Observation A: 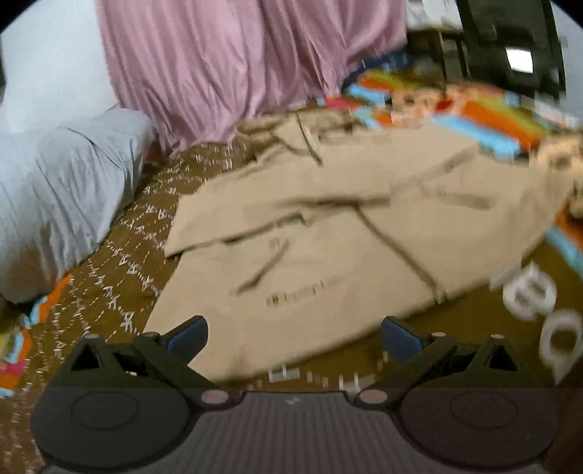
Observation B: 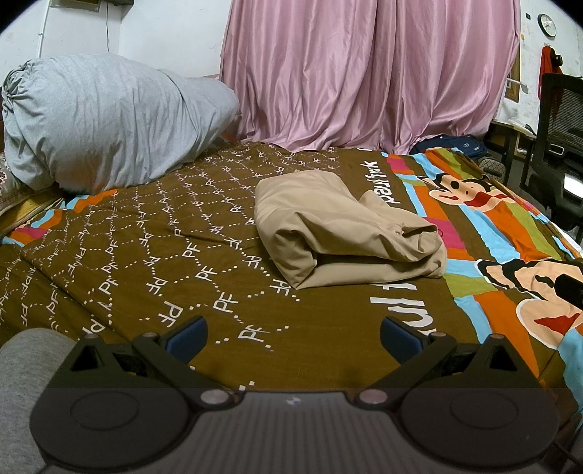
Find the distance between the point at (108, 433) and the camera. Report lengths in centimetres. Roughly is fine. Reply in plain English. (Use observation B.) Its depth is about 4 centimetres.
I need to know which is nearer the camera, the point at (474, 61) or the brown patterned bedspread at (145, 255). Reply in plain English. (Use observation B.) It looks like the brown patterned bedspread at (145, 255) is nearer.
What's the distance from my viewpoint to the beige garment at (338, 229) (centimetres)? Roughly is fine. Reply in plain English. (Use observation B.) It's roughly 32 centimetres from the lens.
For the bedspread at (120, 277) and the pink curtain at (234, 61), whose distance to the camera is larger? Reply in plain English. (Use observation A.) The pink curtain.
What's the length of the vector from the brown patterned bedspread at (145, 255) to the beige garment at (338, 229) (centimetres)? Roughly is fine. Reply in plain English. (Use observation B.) Roughly 31 centimetres.
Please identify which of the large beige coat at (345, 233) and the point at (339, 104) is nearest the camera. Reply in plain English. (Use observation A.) The large beige coat at (345, 233), it seems.
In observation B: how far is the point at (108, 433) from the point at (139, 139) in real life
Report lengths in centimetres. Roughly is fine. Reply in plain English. 87 centimetres
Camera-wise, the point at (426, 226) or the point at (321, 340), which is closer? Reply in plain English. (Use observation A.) Going with the point at (321, 340).
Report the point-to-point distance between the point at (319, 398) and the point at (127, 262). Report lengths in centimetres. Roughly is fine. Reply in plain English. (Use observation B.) Looks like 42 centimetres.
